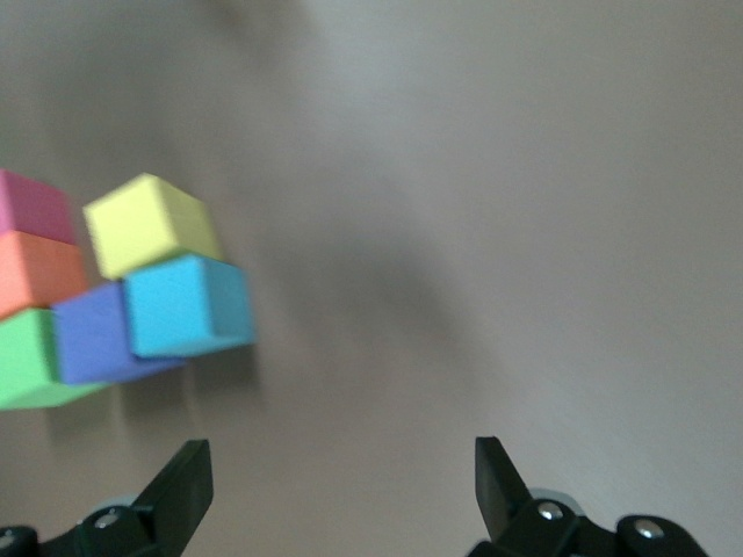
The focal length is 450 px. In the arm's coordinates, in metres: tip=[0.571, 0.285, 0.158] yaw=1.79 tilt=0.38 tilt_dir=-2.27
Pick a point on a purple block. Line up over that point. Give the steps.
Purple block: pixel (94, 353)
Spot straight below the gripper: (411, 404)
Error right in the picture ≈ -0.214 m
Error up in the picture ≈ 0.037 m
Picture right, in the arm's axes = (cos(yaw), sin(yaw)) = (cos(1.79), sin(1.79)) = (-0.217, 0.976)
Picture up, in the arm's axes = (-sin(yaw), cos(yaw)) = (-0.976, -0.217)
Move = error right × picture right + error up × picture up = -0.214 × (-0.217, 0.976) + 0.037 × (-0.976, -0.217) = (0.010, -0.217) m
Goal = tip + move = (0.571, 0.285) + (0.010, -0.217) = (0.581, 0.068) m
Distance to move = √(0.010² + (-0.217)²) = 0.217 m
Lined up before moving (within 0.02 m)? 0.217 ≥ 0.02, so no
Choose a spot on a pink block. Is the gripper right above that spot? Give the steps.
Pink block: pixel (31, 208)
Spot straight below the gripper: (411, 404)
Error right in the picture ≈ -0.314 m
Error up in the picture ≈ 0.161 m
Picture right, in the arm's axes = (cos(yaw), sin(yaw)) = (cos(1.79), sin(1.79)) = (-0.217, 0.976)
Picture up, in the arm's axes = (-sin(yaw), cos(yaw)) = (-0.976, -0.217)
Move = error right × picture right + error up × picture up = -0.314 × (-0.217, 0.976) + 0.161 × (-0.976, -0.217) = (-0.089, -0.341) m
Goal = tip + move = (0.571, 0.285) + (-0.089, -0.341) = (0.482, -0.056) m
Distance to move = √((-0.089)² + (-0.341)²) = 0.352 m
Lined up (within 0.02 m)? 0.352 ≥ 0.02, so no
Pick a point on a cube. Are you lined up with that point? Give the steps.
Cube: pixel (148, 223)
Spot straight below the gripper: (411, 404)
Error right in the picture ≈ -0.176 m
Error up in the picture ≈ 0.128 m
Picture right, in the arm's axes = (cos(yaw), sin(yaw)) = (cos(1.79), sin(1.79)) = (-0.217, 0.976)
Picture up, in the arm's axes = (-sin(yaw), cos(yaw)) = (-0.976, -0.217)
Move = error right × picture right + error up × picture up = -0.176 × (-0.217, 0.976) + 0.128 × (-0.976, -0.217) = (-0.087, -0.200) m
Goal = tip + move = (0.571, 0.285) + (-0.087, -0.200) = (0.484, 0.085) m
Distance to move = √((-0.087)² + (-0.200)²) = 0.218 m
Lined up (within 0.02 m)? 0.218 ≥ 0.02, so no
